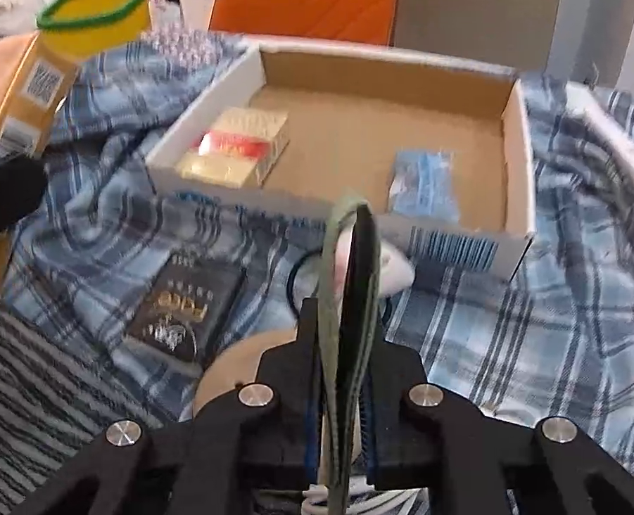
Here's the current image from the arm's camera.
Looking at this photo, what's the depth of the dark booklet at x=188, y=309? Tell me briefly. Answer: Around 0.214 m.
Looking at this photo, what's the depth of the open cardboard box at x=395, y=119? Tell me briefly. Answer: Around 0.344 m.
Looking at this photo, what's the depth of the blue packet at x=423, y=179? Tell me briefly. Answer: Around 0.252 m.
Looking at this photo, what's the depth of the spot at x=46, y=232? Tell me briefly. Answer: Around 0.249 m.
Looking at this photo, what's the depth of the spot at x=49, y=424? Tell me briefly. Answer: Around 0.149 m.
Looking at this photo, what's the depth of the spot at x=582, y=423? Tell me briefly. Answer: Around 0.175 m.
